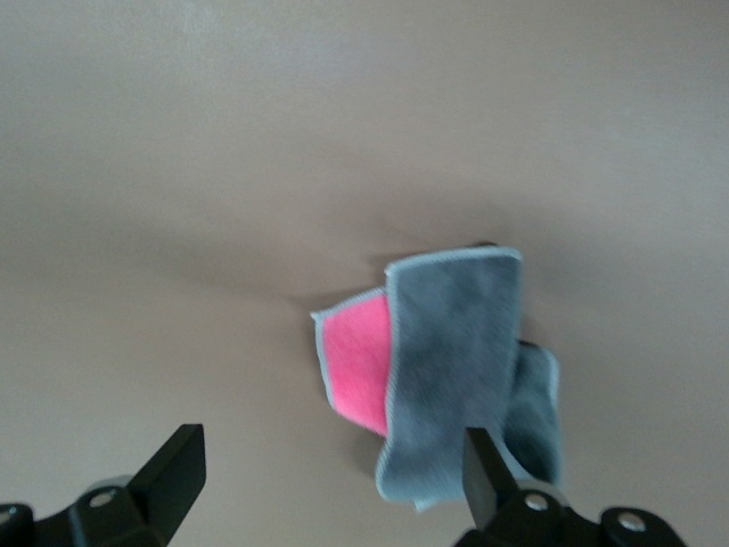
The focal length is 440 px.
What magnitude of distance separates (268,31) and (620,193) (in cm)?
22.6

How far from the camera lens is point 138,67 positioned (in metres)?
0.249

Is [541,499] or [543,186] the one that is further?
[543,186]

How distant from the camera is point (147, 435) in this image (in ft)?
1.097

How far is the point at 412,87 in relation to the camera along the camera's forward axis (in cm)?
24.9

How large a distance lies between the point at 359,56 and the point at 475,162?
90 millimetres

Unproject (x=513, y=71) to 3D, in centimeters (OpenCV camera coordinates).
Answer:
(8.1, -11.4, 24.4)

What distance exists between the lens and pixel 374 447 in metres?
0.333

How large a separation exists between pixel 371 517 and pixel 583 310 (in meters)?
0.232

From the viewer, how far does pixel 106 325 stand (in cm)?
30.4

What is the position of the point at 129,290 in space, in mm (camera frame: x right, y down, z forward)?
(-160, 10, 295)

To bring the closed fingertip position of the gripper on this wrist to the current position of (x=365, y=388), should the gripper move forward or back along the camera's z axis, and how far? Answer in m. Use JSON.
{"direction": "forward", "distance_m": 0.145}

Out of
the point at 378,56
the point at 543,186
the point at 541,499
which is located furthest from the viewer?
the point at 543,186

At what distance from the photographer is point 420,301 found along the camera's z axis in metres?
0.283

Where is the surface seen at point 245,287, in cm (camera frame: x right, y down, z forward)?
(-8.1, 0.8, 29.2)

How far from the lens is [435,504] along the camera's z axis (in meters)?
0.350

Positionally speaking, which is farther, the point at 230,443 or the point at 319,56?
the point at 230,443

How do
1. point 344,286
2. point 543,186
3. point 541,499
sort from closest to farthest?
point 541,499 < point 543,186 < point 344,286

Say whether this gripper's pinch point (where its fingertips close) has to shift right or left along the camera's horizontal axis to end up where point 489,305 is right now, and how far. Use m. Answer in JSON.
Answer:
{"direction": "right", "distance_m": 0.087}

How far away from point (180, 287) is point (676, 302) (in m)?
0.328

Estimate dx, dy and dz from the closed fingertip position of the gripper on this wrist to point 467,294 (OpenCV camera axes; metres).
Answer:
(0.074, -0.048, 0.116)

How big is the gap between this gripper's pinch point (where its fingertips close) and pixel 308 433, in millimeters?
179

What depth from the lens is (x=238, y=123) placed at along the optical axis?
0.845ft

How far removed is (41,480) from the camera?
0.351 meters

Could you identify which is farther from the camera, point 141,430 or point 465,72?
point 141,430

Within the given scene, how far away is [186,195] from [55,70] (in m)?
0.098

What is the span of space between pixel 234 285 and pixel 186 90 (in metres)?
0.121
